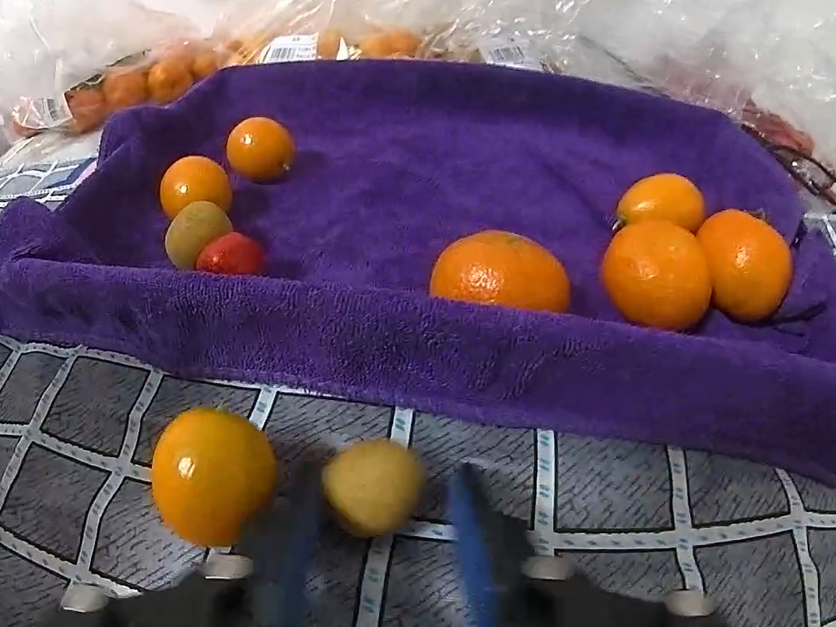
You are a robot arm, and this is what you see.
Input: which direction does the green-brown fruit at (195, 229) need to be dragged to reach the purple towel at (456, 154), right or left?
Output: Right.
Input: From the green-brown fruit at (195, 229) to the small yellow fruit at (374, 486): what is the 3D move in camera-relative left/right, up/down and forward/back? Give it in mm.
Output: 69 millimeters to the right, 77 millimeters down, 57 millimeters back.
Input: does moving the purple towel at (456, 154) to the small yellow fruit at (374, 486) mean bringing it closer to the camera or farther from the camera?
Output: Closer.
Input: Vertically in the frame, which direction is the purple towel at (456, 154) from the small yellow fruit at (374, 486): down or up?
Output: Up.
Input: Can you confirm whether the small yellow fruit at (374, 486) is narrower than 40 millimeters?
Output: Yes.
